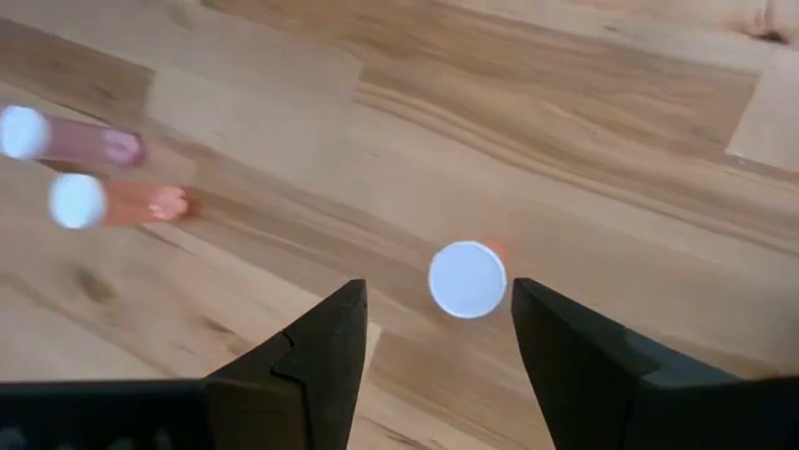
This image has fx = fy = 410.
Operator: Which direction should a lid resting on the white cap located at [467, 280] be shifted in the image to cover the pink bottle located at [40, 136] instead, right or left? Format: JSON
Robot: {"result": "left"}
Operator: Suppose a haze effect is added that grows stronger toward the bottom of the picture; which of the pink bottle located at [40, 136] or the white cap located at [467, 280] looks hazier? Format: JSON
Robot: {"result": "the white cap"}
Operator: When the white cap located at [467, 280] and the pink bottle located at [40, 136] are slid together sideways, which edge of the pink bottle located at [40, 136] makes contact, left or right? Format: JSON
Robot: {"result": "right"}
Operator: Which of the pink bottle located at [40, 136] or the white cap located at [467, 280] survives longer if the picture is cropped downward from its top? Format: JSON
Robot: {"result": "the white cap"}
